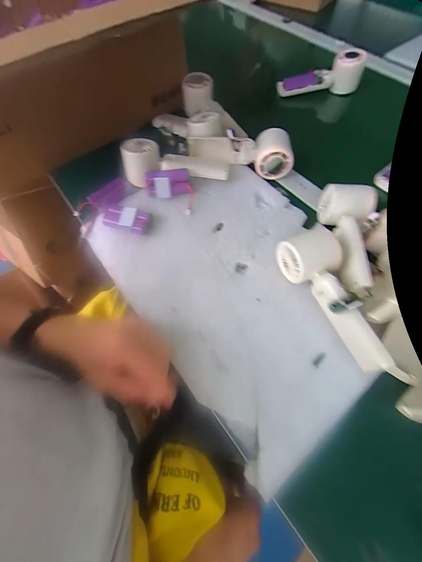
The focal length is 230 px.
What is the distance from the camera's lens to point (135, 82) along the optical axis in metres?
0.360

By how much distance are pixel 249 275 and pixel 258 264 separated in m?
0.020

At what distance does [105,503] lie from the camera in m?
0.192

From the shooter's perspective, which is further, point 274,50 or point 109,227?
point 274,50

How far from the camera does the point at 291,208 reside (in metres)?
0.351

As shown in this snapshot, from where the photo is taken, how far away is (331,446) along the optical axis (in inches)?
12.78

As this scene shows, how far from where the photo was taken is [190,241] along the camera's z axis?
1.089ft

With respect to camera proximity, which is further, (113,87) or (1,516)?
(113,87)

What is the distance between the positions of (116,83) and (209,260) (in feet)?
1.042

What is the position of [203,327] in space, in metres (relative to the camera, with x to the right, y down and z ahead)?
(-0.009, 0.056, 0.276)

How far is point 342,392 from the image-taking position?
0.238 meters

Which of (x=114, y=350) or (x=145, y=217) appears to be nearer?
(x=114, y=350)

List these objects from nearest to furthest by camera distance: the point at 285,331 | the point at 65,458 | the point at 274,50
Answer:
the point at 65,458
the point at 285,331
the point at 274,50

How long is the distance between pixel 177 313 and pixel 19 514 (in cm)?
19.7

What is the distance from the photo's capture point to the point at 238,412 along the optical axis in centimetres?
23.8

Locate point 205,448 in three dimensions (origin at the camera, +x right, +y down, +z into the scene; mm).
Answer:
(-7, 240, 326)

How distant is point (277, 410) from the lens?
0.778 ft

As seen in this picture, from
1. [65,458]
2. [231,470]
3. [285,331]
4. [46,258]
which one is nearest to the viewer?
[65,458]

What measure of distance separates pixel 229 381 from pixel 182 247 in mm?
187

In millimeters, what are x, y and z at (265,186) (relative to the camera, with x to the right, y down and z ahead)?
(88, -153, 368)

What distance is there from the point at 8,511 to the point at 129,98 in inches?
21.15

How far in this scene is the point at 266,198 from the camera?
0.359 meters

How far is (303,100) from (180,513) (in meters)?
0.762
